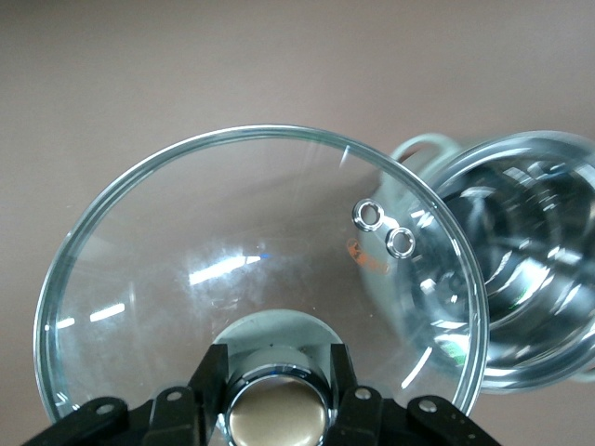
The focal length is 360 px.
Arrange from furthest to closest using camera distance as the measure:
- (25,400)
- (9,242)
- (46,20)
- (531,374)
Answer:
(25,400)
(9,242)
(46,20)
(531,374)

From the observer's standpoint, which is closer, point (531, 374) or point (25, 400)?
point (531, 374)

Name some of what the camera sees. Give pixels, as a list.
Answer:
- clear glass lid (187,280)

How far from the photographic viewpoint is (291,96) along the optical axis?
410mm

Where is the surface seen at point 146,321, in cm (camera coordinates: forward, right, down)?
(22.1, -9.5, 5.8)

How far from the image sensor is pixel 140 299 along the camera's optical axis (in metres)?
0.219

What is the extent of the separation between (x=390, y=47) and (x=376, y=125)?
0.287 ft

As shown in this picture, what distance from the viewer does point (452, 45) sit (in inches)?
16.13

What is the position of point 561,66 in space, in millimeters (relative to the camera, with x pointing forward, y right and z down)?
(419, 306, -188)

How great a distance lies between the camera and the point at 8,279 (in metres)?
0.427

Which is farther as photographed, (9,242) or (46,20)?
(9,242)

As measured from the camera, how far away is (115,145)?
409 mm

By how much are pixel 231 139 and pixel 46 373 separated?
153 mm

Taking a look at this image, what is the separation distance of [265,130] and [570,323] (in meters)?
0.363

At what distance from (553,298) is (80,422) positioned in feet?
1.406

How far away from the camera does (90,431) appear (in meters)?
0.097

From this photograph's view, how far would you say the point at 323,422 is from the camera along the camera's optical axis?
13.8cm

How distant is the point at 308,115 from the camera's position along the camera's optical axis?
41.5cm
